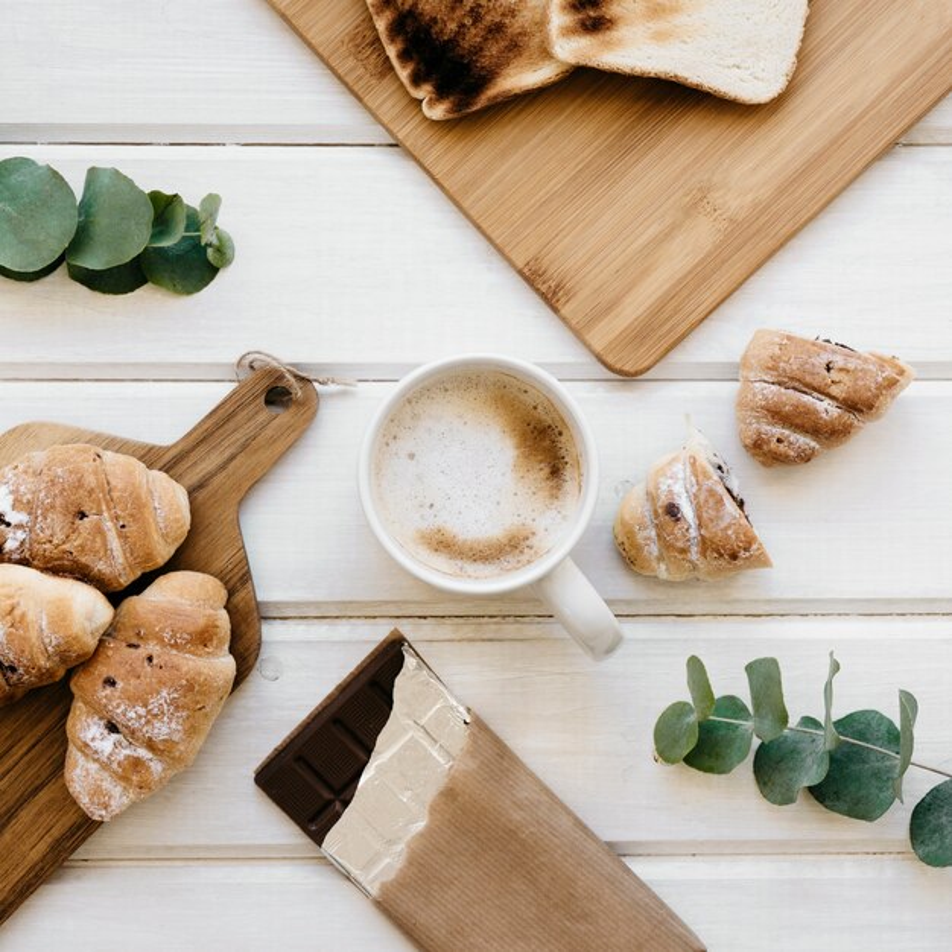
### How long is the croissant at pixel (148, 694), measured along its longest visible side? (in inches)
3.9in

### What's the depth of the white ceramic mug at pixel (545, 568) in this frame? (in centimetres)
63.5cm

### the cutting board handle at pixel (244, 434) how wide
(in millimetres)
32mm

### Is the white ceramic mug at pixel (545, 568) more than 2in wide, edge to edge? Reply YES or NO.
YES

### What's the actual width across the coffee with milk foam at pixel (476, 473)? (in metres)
0.079m

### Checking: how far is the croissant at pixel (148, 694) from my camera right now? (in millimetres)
646mm

